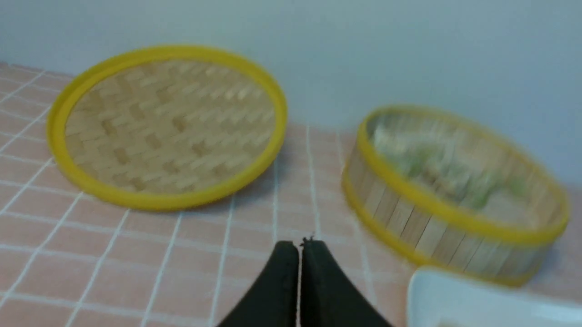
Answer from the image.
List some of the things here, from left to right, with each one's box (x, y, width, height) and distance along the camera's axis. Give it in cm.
- round woven basket: [47, 46, 239, 164]; 48.4 cm
- round woven basket: [342, 105, 226, 181]; 41.8 cm
- white plastic container: [406, 268, 176, 59]; 38.6 cm

